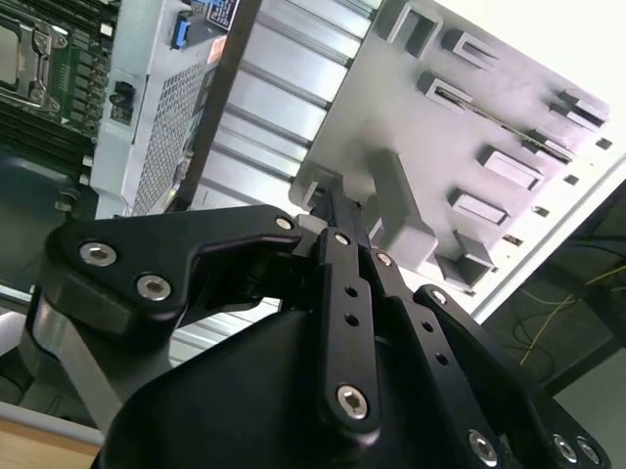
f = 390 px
[INFO] camera range gap pixel 278,130 over pixel 426,329: 0.256 meters
[INFO] distance camera to the tray at 391,107: 0.334 meters
[INFO] pixel 484,356 to the tray at 391,107 straight line: 0.271 meters
[INFO] measured distance pixel 278,130 to pixel 147,336: 0.306 meters
